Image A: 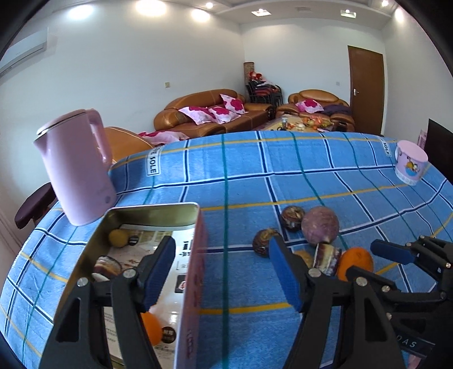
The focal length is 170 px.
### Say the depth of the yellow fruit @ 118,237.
0.208 meters

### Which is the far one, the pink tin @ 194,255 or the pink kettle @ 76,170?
The pink kettle

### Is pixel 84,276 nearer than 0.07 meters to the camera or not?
No

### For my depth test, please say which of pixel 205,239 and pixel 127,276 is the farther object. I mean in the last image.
Pixel 205,239

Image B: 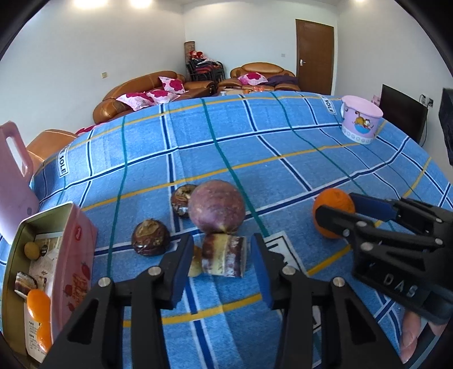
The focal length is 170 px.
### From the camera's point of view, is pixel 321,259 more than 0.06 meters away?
Yes

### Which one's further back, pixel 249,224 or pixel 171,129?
Pixel 171,129

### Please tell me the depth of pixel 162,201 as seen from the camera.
0.193 meters

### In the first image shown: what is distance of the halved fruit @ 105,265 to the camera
0.157 meters

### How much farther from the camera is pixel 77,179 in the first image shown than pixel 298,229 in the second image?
0.081 meters

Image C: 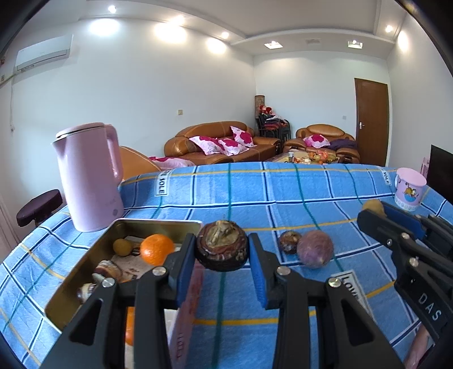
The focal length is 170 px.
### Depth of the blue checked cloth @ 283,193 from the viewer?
0.348 meters

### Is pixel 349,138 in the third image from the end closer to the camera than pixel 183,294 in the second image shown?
No

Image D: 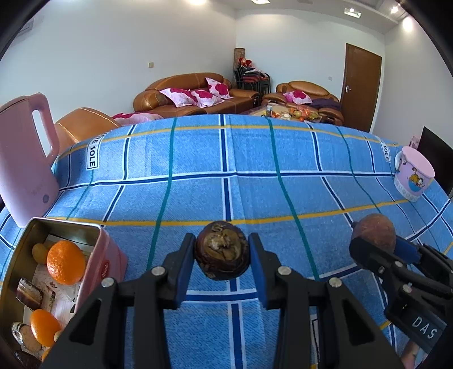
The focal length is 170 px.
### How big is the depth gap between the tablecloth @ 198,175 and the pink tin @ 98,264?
0.141 meters

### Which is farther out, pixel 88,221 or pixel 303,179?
Pixel 303,179

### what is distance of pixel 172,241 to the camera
0.164 meters

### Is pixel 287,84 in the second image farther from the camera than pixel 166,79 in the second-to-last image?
Yes

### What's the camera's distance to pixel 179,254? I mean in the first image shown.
0.200 meters

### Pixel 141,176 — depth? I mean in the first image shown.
0.358 meters

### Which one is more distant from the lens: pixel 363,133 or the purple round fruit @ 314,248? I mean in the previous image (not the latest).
Pixel 363,133

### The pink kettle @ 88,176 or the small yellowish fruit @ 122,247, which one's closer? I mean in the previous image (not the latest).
The small yellowish fruit

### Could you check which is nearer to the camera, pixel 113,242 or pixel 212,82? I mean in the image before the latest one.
Pixel 113,242

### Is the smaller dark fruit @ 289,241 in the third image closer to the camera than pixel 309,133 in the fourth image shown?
Yes

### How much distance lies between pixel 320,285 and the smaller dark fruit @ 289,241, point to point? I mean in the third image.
0.157 meters

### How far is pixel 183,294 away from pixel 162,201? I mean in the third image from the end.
0.110 meters

